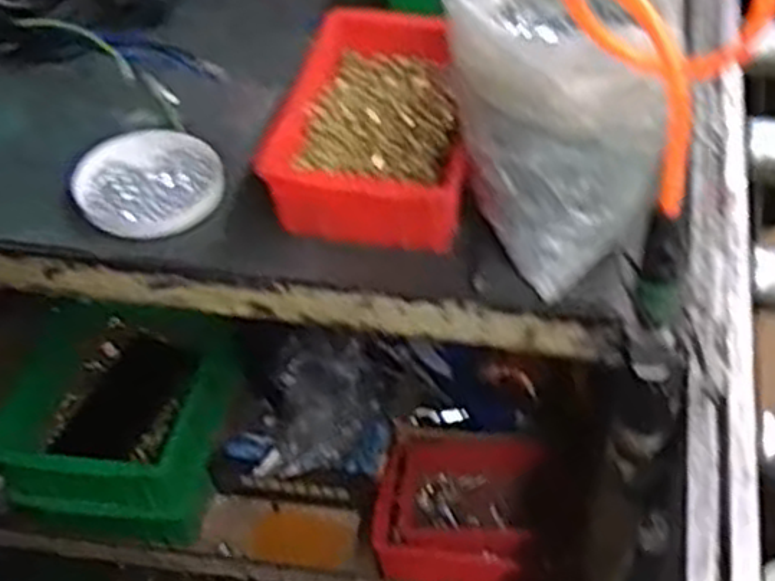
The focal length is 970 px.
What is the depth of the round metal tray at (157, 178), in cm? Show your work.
Edge pixels: (69, 185), (225, 185)
Physical span ≈ 11.3 cm
Span in the image = 225 - 69 = 156 px
Distance from the camera = focal length × physical span / span in the image = 970 × 11.3 / 156 = 70.3 cm
